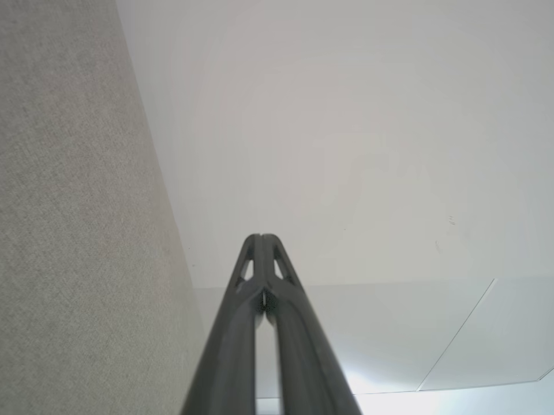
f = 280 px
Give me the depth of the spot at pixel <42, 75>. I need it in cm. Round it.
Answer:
~15 cm
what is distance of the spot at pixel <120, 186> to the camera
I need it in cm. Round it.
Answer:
~24 cm
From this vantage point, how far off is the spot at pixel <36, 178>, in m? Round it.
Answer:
~0.15 m
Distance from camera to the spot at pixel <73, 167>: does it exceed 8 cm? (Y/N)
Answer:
Y
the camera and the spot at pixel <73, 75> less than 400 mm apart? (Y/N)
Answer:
Y
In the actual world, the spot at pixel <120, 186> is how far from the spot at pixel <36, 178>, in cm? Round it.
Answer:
~8 cm
